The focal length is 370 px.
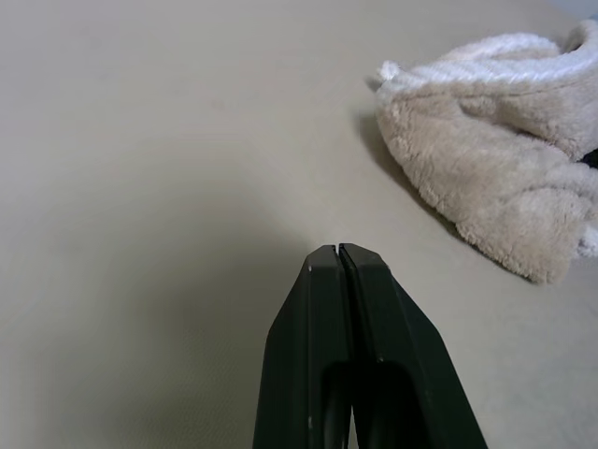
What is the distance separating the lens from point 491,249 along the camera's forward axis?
0.501 feet

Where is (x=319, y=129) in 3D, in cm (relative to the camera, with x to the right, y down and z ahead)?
(1.0, -4.7, 17.8)

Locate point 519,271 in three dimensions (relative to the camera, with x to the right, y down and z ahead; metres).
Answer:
(0.092, 0.019, 0.152)

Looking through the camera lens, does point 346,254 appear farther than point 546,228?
No

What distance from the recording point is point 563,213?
15.0cm

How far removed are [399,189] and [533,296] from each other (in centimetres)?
7.0

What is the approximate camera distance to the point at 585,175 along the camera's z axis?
0.505 feet

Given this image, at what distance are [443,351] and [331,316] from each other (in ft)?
0.066

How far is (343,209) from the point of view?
0.150 m

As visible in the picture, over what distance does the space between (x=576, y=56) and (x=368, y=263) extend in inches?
6.25

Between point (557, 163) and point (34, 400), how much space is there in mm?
197

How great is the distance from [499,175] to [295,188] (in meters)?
0.082

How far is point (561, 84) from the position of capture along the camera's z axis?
15.1 centimetres

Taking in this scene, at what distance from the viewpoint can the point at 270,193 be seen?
5.74 inches

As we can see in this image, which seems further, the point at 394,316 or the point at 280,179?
the point at 280,179

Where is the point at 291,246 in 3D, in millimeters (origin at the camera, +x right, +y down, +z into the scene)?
(-3, 7, 132)

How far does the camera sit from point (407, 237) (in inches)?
5.87

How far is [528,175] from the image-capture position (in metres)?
0.148

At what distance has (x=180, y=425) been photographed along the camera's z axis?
0.251ft

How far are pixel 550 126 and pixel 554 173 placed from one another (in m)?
0.020

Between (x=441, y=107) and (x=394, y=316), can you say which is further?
(x=441, y=107)
